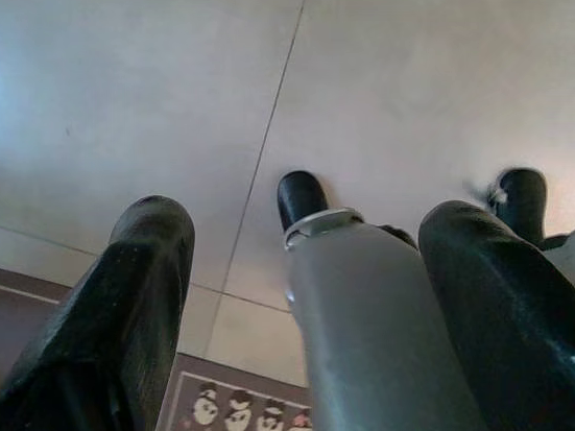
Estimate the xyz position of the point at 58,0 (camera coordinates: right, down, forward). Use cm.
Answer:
(-32.0, -30.1, 58.1)

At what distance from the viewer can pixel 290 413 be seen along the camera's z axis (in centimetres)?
65.6

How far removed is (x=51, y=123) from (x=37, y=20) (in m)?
0.144

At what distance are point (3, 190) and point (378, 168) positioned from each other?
21.61 inches

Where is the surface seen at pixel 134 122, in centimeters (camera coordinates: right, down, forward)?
(-21.9, -13.3, 60.1)

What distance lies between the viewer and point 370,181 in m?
0.607

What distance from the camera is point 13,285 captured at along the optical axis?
2.095 ft

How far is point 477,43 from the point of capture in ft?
1.904

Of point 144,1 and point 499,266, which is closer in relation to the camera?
point 499,266

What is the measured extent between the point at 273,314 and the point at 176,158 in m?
0.270

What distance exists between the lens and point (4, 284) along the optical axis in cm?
63.9

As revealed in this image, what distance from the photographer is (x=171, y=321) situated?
81mm

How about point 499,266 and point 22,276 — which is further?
point 22,276

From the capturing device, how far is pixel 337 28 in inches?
22.87

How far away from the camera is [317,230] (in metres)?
0.354

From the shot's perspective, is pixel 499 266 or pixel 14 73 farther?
pixel 14 73

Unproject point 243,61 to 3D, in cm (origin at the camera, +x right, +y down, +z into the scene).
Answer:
(-6.1, -21.6, 58.8)

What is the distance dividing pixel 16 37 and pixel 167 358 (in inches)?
26.95

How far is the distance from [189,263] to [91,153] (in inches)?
22.88

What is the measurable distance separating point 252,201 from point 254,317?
0.175m

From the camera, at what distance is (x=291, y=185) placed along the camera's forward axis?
590 millimetres
